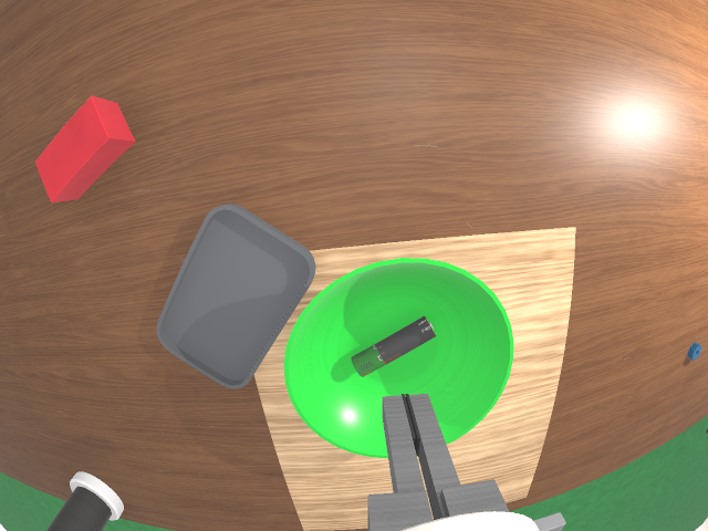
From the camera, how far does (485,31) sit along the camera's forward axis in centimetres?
21.1

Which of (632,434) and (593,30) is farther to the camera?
(632,434)

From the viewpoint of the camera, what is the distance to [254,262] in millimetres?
247

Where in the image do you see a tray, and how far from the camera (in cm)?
(233, 294), 25.2 cm

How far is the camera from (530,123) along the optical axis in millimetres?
229

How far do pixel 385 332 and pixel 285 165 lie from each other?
146mm

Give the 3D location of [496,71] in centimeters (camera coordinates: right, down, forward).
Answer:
(11.0, -15.0, 21.9)

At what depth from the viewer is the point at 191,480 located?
0.308m

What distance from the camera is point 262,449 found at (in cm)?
29.4

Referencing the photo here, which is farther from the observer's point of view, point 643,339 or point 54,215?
point 643,339

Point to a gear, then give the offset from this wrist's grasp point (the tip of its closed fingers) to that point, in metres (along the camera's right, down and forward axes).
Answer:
(694, 351), offset (0.427, 0.043, 0.116)

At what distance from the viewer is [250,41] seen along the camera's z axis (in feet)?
0.688

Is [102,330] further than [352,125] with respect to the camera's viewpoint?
Yes

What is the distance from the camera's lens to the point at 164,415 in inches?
11.19

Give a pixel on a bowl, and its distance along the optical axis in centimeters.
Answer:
(434,368), 27.0 centimeters

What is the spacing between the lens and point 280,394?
0.912ft

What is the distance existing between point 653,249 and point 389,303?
0.285 metres

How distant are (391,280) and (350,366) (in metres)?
0.082

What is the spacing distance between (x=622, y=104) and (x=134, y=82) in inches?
16.91

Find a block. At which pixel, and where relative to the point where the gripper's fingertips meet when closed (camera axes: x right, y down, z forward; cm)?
(84, 149), offset (-22.7, -15.8, 2.1)

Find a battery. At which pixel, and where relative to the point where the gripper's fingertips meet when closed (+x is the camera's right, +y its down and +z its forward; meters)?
[393, 346], offset (0.003, -0.012, 0.079)

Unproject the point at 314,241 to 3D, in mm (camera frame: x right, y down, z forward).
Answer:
(-29, -17, 248)
